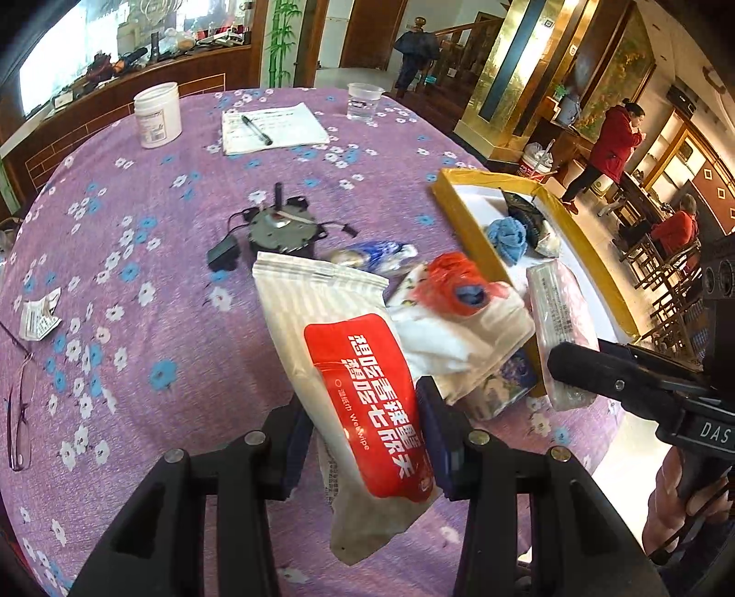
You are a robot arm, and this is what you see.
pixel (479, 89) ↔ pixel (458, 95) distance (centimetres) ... 105
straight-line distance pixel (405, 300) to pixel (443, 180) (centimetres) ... 21
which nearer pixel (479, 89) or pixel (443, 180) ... pixel (443, 180)
